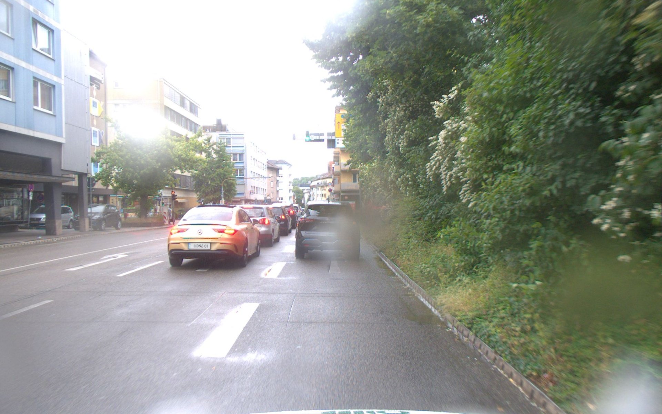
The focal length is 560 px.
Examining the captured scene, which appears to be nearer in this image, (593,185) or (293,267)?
(593,185)

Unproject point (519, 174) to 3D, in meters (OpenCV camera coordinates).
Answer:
(2.02, -0.31, 6.12)

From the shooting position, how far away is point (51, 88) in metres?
28.5

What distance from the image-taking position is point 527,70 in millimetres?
5667

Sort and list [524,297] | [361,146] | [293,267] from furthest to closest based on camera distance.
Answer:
[361,146] → [293,267] → [524,297]

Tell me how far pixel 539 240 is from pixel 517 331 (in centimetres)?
87

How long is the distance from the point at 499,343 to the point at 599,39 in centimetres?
289

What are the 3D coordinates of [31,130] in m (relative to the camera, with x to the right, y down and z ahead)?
(-14.36, -3.28, 26.23)

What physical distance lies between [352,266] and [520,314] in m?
8.06

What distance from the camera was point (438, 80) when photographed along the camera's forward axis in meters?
11.6

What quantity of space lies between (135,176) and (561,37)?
43.7 metres

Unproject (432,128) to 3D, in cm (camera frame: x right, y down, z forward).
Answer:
(204, -152, 1187)

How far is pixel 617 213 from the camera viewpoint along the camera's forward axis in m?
4.14

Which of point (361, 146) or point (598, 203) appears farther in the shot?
point (361, 146)

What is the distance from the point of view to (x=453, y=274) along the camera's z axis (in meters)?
8.89

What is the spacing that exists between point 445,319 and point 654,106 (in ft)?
15.6

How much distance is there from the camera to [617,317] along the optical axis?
4.64 meters

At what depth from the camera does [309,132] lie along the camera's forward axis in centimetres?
5033

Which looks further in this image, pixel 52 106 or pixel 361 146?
pixel 361 146

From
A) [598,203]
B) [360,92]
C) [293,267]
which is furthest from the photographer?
[360,92]

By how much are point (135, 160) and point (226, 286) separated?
36386mm

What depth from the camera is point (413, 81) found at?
11235 millimetres

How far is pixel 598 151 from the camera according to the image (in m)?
4.81
